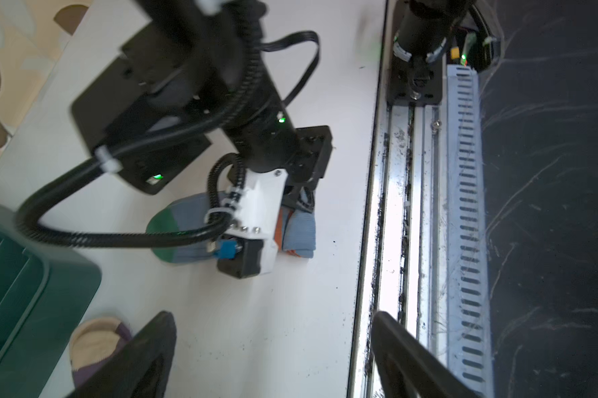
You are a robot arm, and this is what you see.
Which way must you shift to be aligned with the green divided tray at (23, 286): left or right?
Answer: left
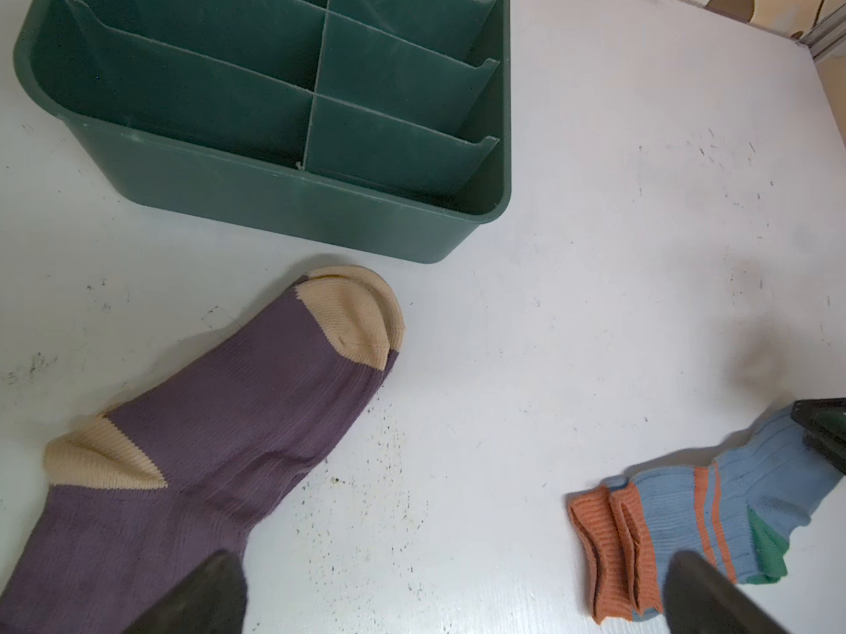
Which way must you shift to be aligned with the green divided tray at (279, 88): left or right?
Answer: left
